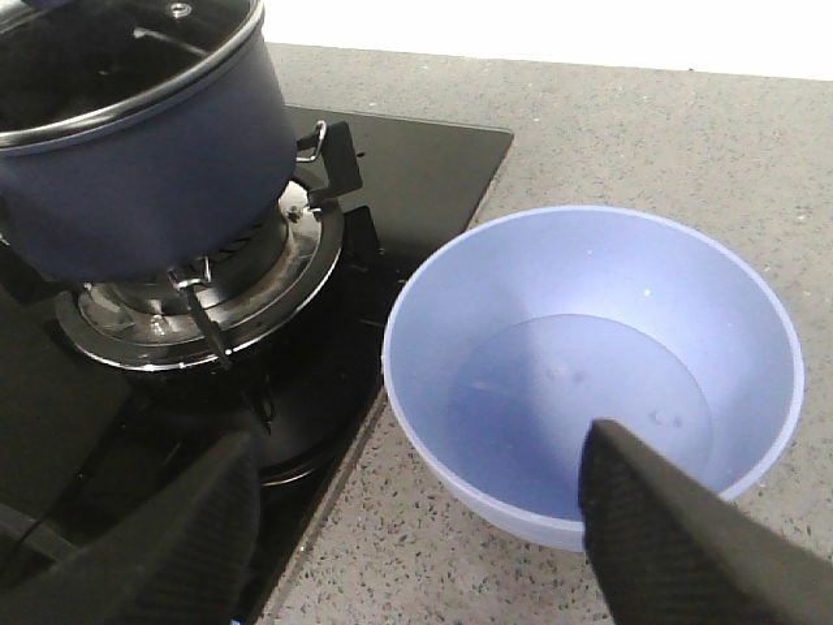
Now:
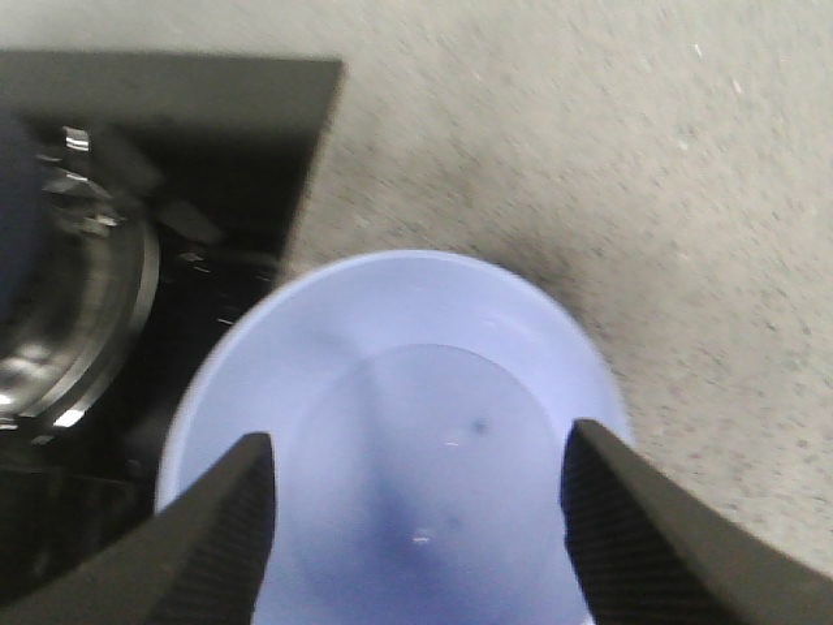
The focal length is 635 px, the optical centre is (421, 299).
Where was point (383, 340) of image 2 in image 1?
[542, 305]
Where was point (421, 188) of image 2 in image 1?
hidden
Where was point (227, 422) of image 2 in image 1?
[420, 319]
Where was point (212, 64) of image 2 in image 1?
[403, 128]
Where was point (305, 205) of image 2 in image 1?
[470, 223]
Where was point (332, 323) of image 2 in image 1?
[507, 276]
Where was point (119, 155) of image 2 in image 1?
[343, 150]
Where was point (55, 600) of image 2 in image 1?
on the gripper
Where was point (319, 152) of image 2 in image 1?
[486, 190]
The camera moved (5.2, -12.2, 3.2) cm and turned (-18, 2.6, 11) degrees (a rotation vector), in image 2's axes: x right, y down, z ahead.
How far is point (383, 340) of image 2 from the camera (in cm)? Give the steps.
Same point in image 1: (542, 305)
Lens distortion: small
Corrected for the turn = (542, 305) rotated by (18, -2.6, -11) degrees = (497, 79)
Shift in y = 79 - 340 = -261 px
Pixels from centre = 79 - 299 = -220 px
Depth = (focal length * move down - pixels from centre * move ahead) / shift = (635 * (-12.2) - (-220) * 3.2) / (-261) = (-7747 - (-704)) / (-261) = -7043 / (-261) = 27.0 cm
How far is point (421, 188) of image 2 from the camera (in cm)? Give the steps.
Same point in image 1: hidden, so can't triangulate
Depth ~ 32.1 cm
